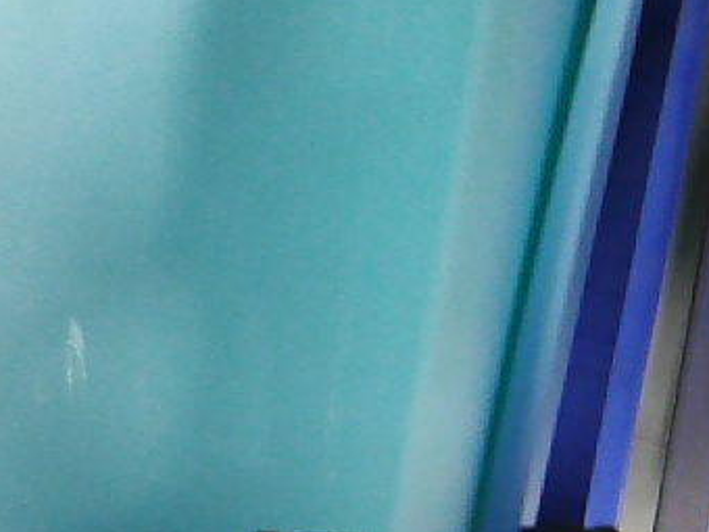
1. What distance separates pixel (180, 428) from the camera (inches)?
~7.4 in.
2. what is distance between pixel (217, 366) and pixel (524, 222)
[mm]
~83 mm.
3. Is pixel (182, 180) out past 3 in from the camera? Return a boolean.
True
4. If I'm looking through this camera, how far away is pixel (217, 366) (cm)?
~18.8 cm.
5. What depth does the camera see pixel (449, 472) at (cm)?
~10.9 cm.
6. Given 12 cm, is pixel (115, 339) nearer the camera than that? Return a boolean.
False
